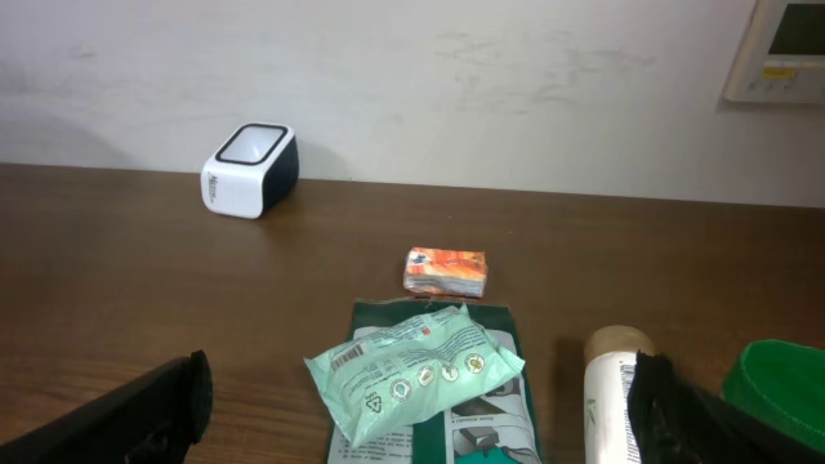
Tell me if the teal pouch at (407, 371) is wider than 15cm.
no

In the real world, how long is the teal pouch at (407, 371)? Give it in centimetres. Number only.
11.6

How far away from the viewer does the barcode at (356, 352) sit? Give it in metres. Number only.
0.279

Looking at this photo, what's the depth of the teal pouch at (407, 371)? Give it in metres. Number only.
0.258

